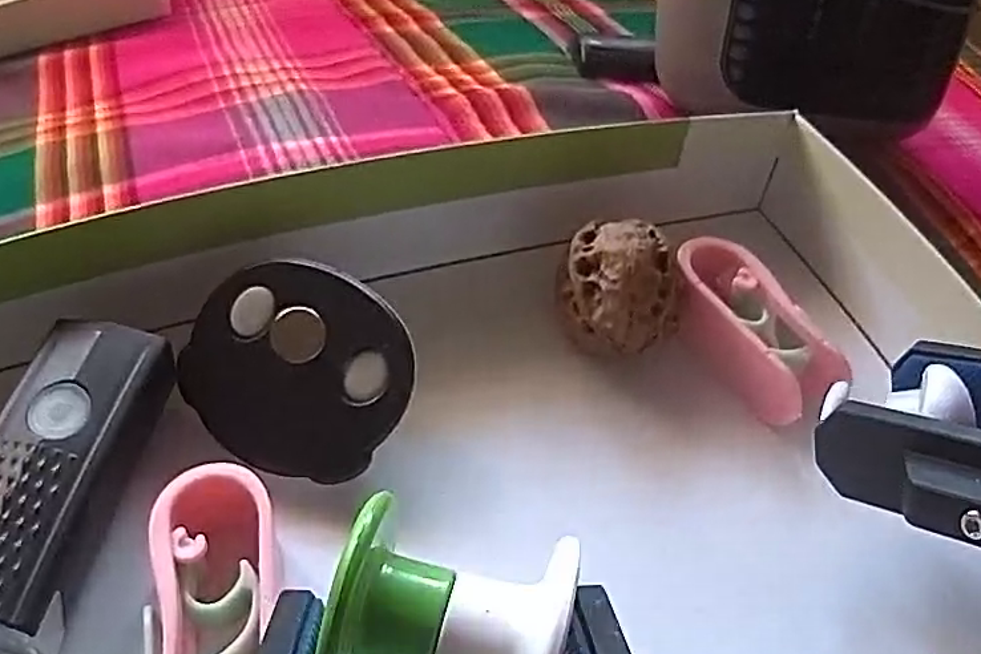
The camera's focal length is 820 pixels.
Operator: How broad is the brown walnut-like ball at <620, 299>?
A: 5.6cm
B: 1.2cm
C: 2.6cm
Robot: C
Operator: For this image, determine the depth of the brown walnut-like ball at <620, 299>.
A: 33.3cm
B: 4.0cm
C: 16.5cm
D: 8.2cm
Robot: C
